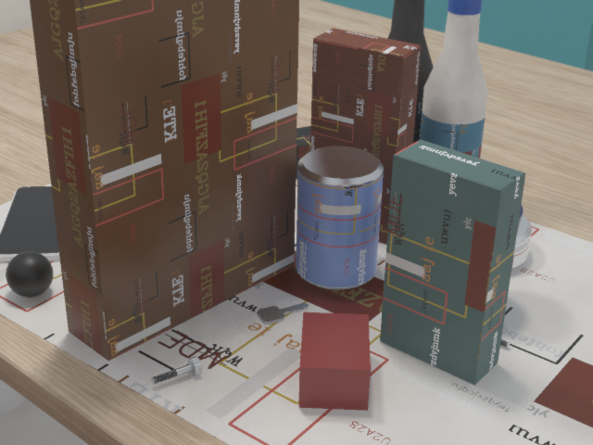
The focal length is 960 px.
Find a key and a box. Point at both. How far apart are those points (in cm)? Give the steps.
Key: at (278, 313), depth ≈ 81.6 cm
Box: at (449, 258), depth ≈ 70.9 cm
Difference across the image ≈ 13.8 cm
Depth difference = 81.6 - 70.9 = 10.7 cm
Straight-line distance = √(difference across the image² + depth difference²) = √(13.8² + 10.7²) = 17.5 cm
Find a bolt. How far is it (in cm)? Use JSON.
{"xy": [190, 367], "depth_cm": 73.9}
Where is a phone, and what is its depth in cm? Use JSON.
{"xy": [30, 224], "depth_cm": 93.2}
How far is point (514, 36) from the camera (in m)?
2.08
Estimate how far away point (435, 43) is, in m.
1.47
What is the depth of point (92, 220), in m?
0.70
